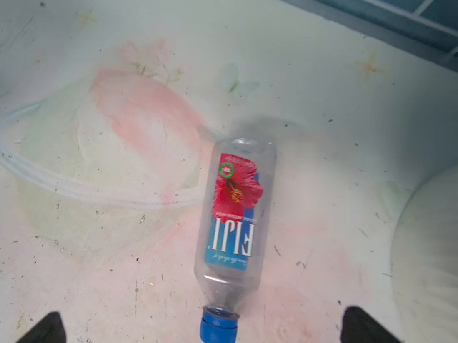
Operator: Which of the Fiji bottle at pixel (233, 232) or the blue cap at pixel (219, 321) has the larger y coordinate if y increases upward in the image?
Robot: the Fiji bottle
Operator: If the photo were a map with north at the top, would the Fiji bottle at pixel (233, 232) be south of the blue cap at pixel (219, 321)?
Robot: no
